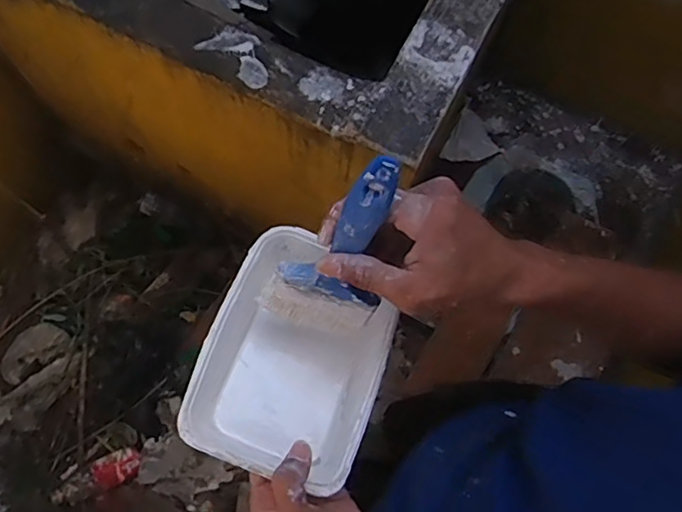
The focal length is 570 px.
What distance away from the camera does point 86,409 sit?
4.297 feet

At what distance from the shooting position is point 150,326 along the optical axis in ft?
4.377

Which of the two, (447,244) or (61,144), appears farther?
(61,144)

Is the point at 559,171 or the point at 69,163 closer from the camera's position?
the point at 69,163

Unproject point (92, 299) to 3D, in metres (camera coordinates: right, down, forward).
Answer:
(-0.596, 0.105, 1.373)

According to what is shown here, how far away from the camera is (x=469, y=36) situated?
0.796 metres

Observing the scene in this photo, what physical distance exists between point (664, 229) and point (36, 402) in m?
1.654

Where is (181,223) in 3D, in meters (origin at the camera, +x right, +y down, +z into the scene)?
(-0.416, -0.084, 1.488)

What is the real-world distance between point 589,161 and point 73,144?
4.429 ft

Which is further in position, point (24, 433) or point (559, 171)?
point (559, 171)

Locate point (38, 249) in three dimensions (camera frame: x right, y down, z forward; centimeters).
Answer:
(-76.5, -1.6, 144.7)

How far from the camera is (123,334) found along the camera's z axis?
1.279m

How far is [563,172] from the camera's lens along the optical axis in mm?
1552

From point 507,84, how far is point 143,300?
113.9 centimetres

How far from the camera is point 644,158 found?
5.247 feet

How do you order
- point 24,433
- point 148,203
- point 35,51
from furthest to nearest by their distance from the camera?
point 148,203
point 24,433
point 35,51

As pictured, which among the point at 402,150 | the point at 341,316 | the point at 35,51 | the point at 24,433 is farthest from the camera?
the point at 24,433

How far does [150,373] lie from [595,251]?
117.7 cm

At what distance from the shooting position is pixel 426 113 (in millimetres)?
757

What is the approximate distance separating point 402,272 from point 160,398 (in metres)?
1.157

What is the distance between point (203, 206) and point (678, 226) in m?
1.266

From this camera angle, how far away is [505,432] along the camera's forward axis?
1.619ft

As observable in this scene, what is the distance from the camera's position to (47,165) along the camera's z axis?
1.378m
